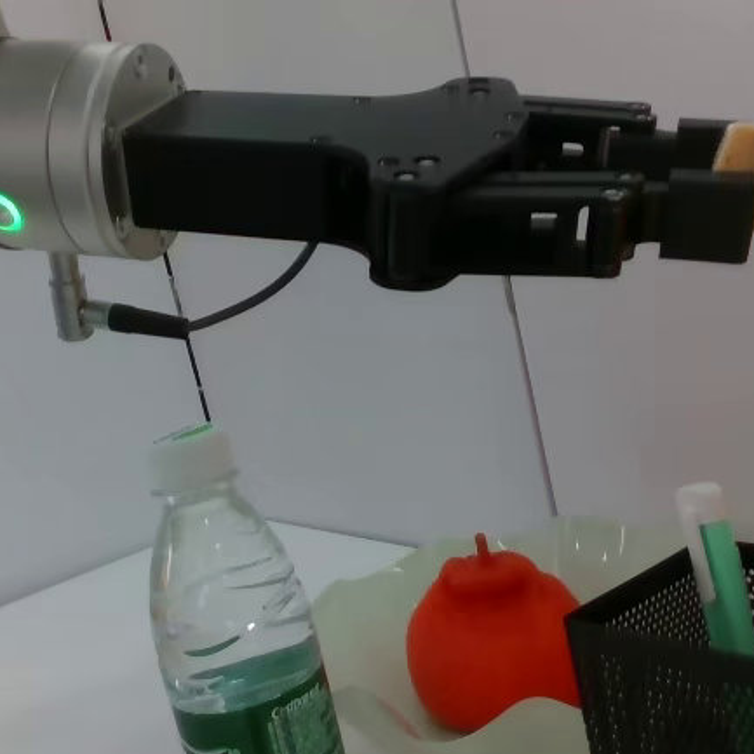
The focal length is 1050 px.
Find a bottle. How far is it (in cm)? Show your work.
Location: (239, 657)
Opposite edges: (160, 658), (310, 621)
Size in the image = sqrt((310 - 160)^2 + (658 - 621)^2) = 154 px
Real size: about 5.6 cm
Depth = focal length * real size / size in the image = 1050 * 5.6 / 154 = 38.2 cm
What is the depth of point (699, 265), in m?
0.50
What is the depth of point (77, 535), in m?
0.91
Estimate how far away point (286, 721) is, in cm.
37.4
